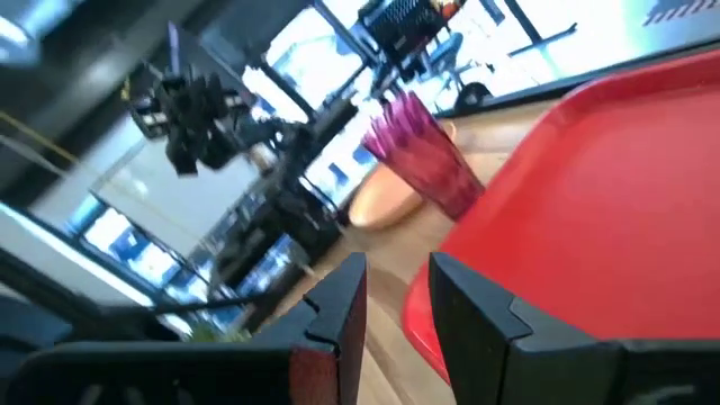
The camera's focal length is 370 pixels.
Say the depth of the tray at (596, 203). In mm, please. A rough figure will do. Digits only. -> 321
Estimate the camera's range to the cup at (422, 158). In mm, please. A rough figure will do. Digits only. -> 429
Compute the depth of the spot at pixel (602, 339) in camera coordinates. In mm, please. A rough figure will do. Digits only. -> 237
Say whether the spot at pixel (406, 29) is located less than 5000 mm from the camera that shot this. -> Yes
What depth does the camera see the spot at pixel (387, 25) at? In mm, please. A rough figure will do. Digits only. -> 2283
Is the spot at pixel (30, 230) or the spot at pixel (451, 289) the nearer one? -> spot at pixel (451, 289)
